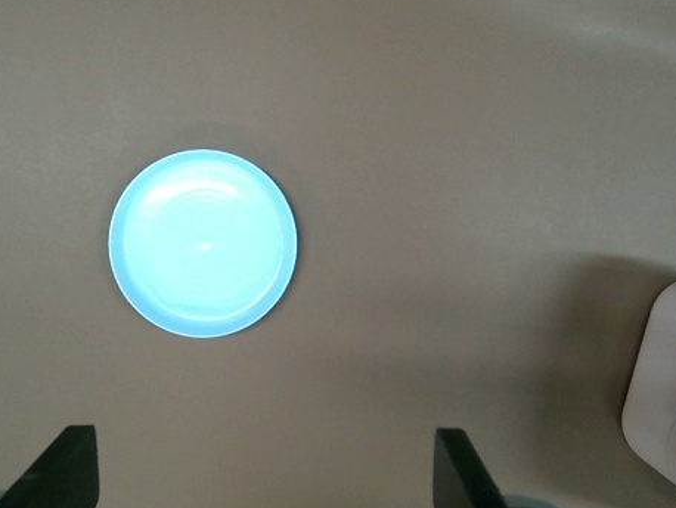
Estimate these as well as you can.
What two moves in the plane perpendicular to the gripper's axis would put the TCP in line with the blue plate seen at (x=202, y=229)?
left: 8.9 cm / up: 4.0 cm

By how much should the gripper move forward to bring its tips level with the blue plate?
41.6 cm

